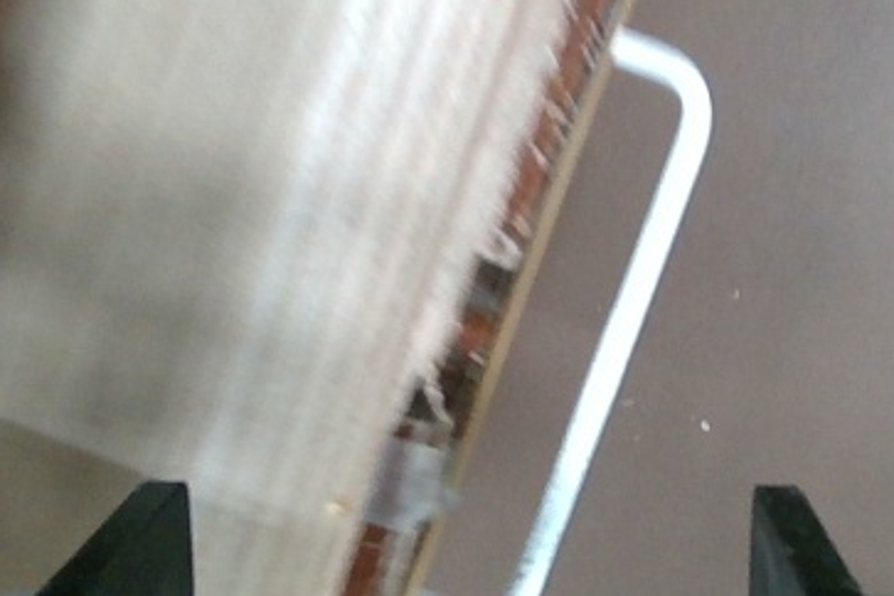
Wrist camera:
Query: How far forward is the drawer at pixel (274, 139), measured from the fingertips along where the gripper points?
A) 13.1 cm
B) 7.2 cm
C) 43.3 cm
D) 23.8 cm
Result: A
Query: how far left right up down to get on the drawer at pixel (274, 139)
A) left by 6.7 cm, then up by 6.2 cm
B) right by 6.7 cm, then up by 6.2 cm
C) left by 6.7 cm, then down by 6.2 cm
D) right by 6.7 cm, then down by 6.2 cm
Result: A
